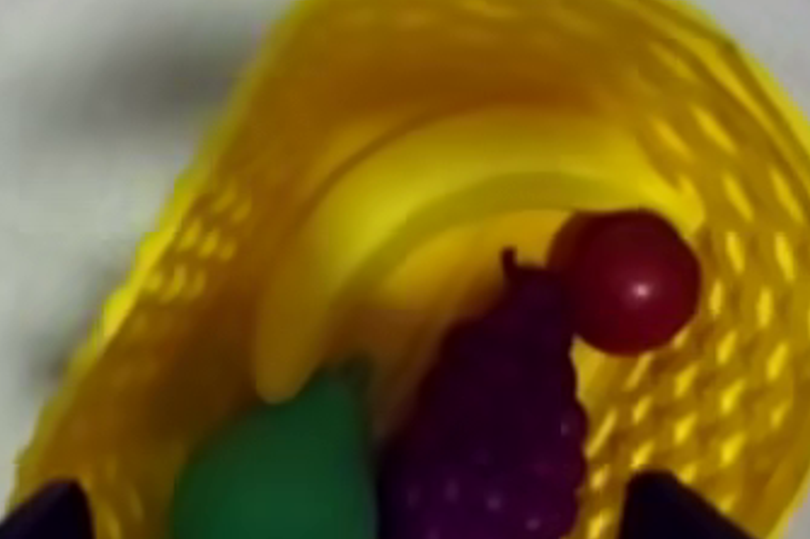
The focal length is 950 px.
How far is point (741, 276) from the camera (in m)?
0.281
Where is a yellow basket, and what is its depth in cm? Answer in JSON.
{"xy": [774, 209], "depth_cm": 25.5}
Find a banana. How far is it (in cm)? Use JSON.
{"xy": [402, 209], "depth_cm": 27.9}
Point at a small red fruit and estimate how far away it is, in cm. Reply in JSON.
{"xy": [625, 281], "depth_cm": 28.4}
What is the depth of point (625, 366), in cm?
31.4
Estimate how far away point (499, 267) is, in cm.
31.2
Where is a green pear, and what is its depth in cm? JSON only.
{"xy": [267, 525], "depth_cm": 24.4}
